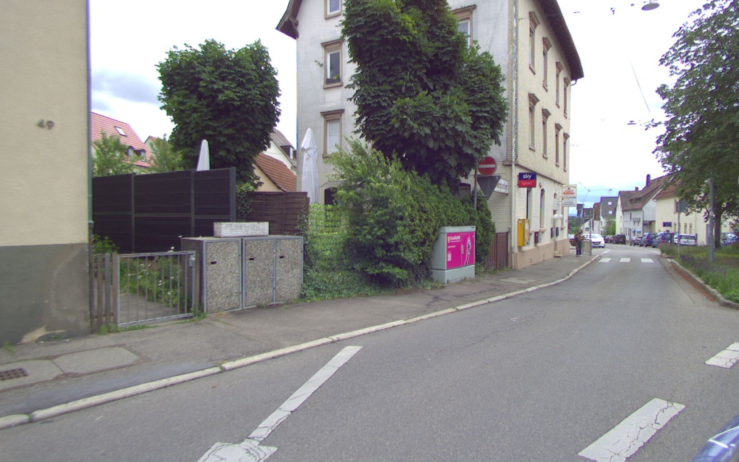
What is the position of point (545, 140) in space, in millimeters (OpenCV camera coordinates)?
(8773, -4325, 21752)

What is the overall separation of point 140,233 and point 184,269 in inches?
169

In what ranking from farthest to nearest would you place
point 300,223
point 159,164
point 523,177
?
point 159,164 → point 523,177 → point 300,223

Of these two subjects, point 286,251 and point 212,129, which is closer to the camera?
point 286,251

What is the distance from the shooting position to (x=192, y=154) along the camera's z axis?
1849 cm

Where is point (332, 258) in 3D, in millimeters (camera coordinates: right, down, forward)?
(-861, 621, 10125)

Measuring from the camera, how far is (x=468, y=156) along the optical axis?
12.7 metres

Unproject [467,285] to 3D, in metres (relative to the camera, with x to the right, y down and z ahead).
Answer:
(2.58, 1.37, 11.50)

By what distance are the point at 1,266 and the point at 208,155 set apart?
13.3 metres

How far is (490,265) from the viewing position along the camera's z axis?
1534 centimetres

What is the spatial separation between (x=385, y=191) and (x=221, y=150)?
33.5 ft

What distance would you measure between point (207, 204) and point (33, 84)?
441cm

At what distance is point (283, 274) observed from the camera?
336 inches

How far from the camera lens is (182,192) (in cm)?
1020

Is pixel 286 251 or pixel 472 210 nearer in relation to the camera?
pixel 286 251

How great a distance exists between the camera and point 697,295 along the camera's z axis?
9855 millimetres

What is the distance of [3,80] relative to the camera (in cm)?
533

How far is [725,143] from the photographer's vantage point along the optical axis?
47.1 feet

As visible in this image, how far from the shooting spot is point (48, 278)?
5741mm

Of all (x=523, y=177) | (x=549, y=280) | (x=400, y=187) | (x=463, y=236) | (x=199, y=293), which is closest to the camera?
(x=199, y=293)

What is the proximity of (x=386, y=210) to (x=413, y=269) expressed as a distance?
1.90 m

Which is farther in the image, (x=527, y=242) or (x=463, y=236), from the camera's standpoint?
(x=527, y=242)

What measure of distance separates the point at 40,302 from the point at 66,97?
8.55 feet
